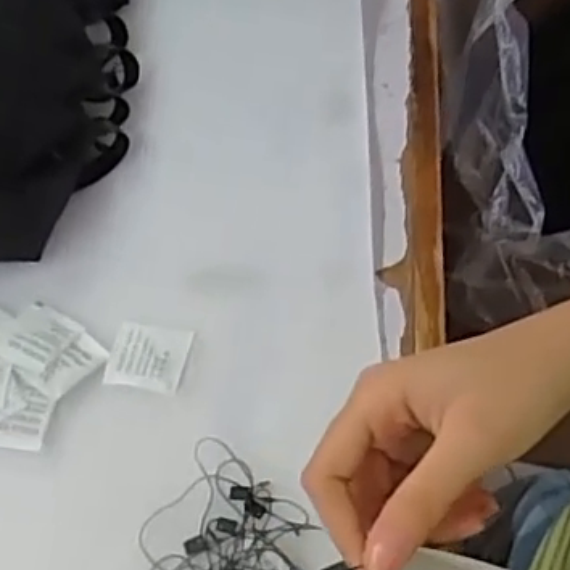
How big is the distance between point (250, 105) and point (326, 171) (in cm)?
7.4

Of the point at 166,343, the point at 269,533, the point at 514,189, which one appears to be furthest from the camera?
the point at 514,189

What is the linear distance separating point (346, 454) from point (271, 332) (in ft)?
0.656

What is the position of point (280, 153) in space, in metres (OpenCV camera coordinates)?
(-0.002, -0.086, 0.593)

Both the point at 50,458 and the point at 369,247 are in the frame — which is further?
the point at 369,247

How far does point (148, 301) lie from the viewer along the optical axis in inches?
21.20

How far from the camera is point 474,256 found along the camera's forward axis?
75.4cm

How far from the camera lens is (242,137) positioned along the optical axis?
59.9cm

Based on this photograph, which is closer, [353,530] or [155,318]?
[353,530]

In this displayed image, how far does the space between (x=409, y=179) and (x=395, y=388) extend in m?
0.269

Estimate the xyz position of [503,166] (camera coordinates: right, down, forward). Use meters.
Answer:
(0.189, -0.103, 0.775)

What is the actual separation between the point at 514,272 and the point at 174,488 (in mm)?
373

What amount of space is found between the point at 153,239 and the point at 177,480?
0.152 meters

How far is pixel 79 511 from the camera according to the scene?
0.482 meters

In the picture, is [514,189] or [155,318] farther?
[514,189]

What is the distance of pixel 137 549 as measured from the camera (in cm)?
47.0

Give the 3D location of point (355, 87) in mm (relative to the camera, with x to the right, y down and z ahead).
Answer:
(48, -136, 620)

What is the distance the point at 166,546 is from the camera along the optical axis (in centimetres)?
47.0

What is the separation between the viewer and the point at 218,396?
1.660ft

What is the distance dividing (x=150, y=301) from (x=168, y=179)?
0.086 m

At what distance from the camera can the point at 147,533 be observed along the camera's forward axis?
18.67 inches

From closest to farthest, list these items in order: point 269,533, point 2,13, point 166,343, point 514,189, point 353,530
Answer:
1. point 353,530
2. point 269,533
3. point 166,343
4. point 2,13
5. point 514,189

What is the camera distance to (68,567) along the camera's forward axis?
18.48 inches
